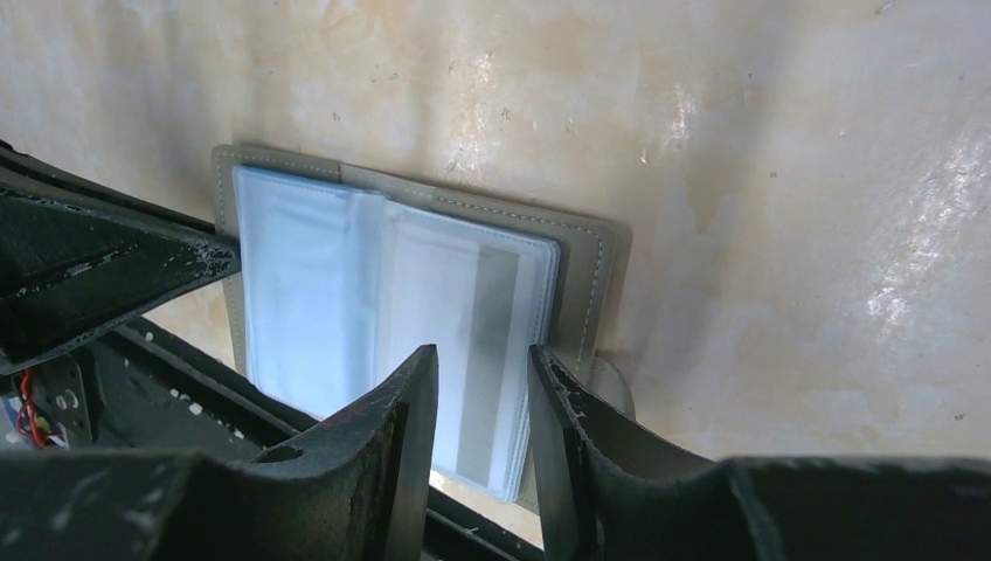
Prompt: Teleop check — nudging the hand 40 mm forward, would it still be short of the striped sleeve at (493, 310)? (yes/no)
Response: no

